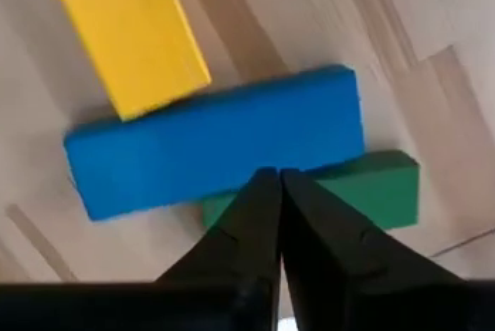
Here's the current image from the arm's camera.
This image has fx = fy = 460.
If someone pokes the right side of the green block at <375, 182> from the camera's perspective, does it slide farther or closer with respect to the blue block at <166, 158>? Closer
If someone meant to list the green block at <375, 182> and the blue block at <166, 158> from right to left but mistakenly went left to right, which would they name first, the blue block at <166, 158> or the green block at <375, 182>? The blue block
